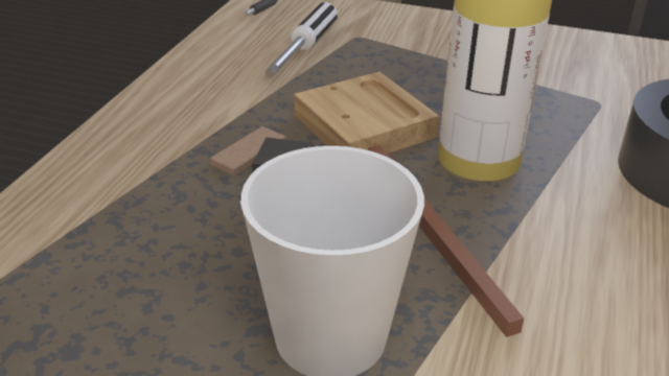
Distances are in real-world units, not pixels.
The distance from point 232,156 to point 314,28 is 0.20 meters.
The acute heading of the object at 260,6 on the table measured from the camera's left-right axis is 56°.
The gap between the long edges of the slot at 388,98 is 0.02 meters.
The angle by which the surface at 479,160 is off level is 89°.
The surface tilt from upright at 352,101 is 90°.
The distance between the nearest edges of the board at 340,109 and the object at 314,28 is 0.05 meters.
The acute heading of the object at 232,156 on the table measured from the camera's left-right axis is 53°.
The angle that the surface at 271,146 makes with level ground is 0°.
